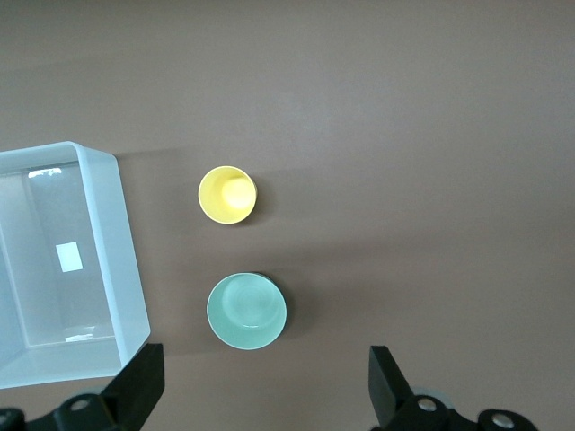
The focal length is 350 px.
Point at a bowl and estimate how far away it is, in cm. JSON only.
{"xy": [246, 311], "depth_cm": 56.7}
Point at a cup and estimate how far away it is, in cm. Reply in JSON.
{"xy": [227, 193], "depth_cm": 53.6}
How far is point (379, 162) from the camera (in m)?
0.526
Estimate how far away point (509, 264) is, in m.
0.536
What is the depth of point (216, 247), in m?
0.555
